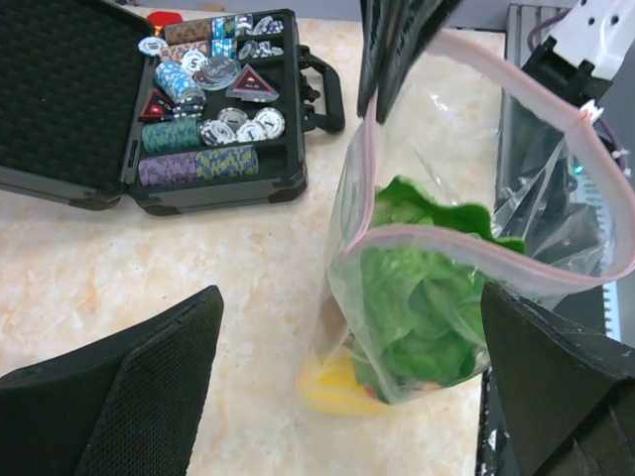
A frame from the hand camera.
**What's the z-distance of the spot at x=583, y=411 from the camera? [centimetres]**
8

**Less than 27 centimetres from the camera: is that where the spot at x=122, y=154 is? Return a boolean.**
False

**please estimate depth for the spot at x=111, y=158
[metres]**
0.55

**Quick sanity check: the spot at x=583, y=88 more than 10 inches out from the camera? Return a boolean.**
True

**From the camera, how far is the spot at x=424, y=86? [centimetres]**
62

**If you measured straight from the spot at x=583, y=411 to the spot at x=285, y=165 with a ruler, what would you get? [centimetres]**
48

